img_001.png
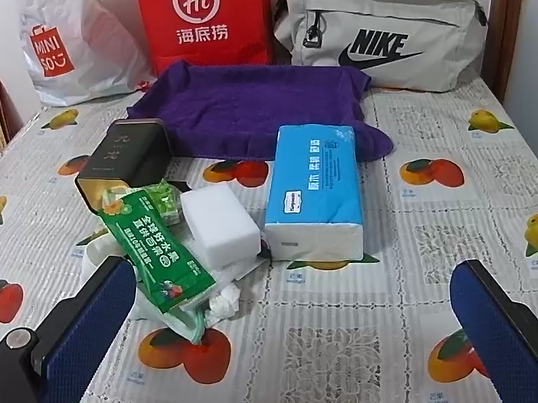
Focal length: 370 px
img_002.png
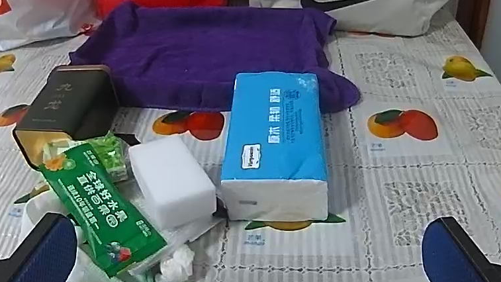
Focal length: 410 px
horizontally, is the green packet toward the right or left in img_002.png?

left

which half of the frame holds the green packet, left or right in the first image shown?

left

